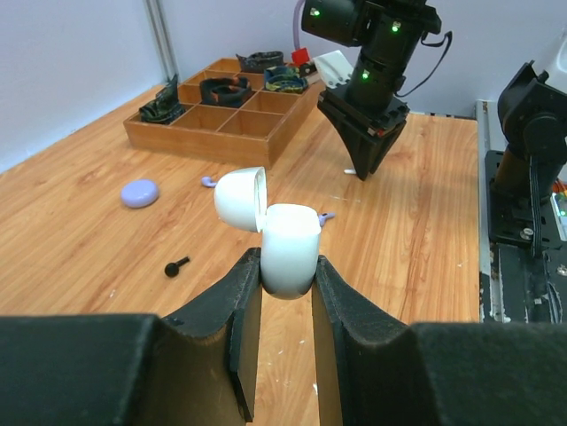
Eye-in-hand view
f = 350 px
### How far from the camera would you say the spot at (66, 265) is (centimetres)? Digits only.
39.3

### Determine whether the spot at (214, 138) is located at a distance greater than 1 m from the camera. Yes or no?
No

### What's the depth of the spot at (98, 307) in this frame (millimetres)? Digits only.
347

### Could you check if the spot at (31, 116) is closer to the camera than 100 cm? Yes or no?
Yes

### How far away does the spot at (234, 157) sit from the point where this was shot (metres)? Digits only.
0.536

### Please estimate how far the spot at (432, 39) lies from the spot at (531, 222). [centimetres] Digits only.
42.4

